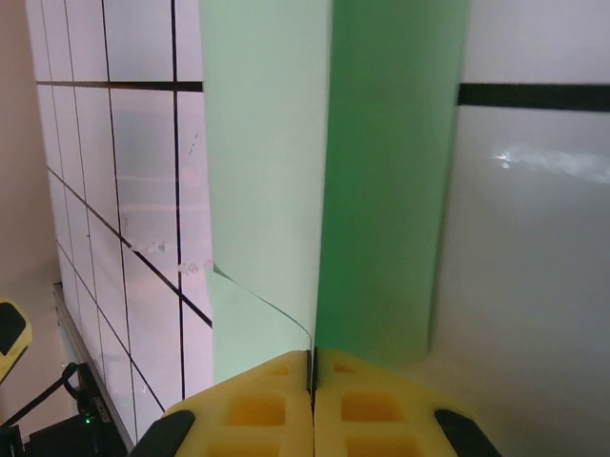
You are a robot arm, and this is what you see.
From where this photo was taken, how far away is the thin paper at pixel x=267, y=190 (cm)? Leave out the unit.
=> 11.8
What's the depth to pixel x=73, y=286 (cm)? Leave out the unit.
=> 45.9
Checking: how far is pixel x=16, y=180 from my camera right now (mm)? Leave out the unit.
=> 541
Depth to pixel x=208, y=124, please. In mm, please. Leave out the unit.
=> 141
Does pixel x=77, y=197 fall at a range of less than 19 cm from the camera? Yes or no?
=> no
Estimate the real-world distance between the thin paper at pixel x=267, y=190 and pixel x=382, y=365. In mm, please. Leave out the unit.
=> 61
